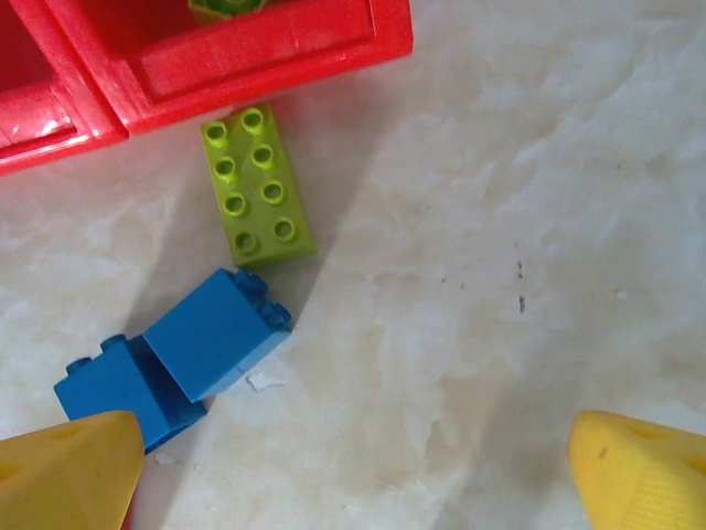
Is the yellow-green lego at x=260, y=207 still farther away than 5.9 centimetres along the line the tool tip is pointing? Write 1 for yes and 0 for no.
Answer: 1
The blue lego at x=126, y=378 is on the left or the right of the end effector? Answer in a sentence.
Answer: Measured against the claw, the blue lego at x=126, y=378 lies left.
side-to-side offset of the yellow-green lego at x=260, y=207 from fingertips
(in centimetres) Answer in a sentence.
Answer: Seen from the wrist camera, the yellow-green lego at x=260, y=207 is offset from the fingertips by 3.7 centimetres left.
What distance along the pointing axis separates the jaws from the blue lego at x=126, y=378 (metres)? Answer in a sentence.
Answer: Depth-wise, along the approach, the blue lego at x=126, y=378 lies in front of the fingers by 0.056 metres.
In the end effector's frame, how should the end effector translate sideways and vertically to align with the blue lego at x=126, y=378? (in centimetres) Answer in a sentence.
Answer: The in-plane displacement from the gripper axis to the blue lego at x=126, y=378 amounts to 8.3 centimetres left and 3.2 centimetres down.
